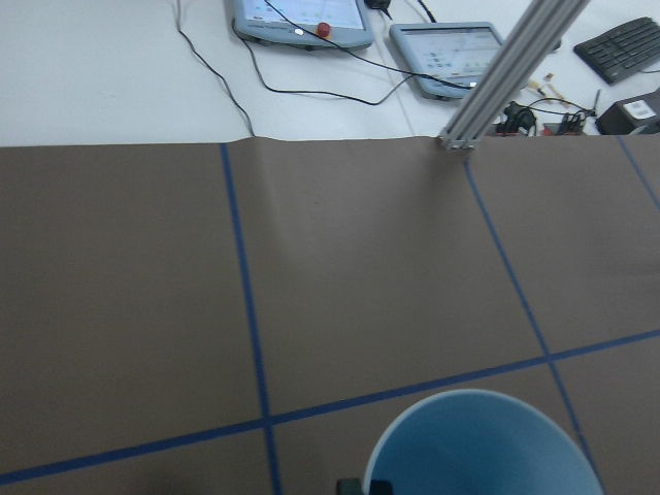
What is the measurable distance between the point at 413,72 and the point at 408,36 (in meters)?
0.108

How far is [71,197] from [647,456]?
0.815 meters

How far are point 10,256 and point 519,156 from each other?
2.583ft

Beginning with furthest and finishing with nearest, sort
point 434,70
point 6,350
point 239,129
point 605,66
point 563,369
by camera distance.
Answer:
point 605,66 > point 434,70 > point 239,129 > point 563,369 > point 6,350

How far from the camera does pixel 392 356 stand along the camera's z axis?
60.4cm

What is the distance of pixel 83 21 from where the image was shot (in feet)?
2.884

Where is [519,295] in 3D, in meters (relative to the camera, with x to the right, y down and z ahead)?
(0.278, 0.066, 0.706)

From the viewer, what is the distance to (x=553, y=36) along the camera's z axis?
2.066 ft

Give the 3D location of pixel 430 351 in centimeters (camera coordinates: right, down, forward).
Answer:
(12.9, 13.1, 62.2)

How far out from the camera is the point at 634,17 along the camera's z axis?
4.947ft

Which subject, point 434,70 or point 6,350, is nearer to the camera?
point 6,350

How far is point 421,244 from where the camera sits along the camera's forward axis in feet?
2.302

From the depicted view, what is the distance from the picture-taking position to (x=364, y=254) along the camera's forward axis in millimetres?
666

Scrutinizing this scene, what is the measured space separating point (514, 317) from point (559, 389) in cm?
11.0

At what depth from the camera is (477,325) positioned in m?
0.661

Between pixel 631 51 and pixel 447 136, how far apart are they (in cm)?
94.4

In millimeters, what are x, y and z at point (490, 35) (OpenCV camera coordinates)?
(387, -521, 1162)

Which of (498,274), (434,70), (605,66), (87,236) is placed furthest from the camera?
(605,66)

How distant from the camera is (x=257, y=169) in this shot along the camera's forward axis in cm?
68.6

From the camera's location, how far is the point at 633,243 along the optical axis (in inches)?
32.74

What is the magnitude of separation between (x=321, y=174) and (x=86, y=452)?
0.455m

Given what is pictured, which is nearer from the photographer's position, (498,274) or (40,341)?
(40,341)

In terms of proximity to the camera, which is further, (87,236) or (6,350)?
(87,236)
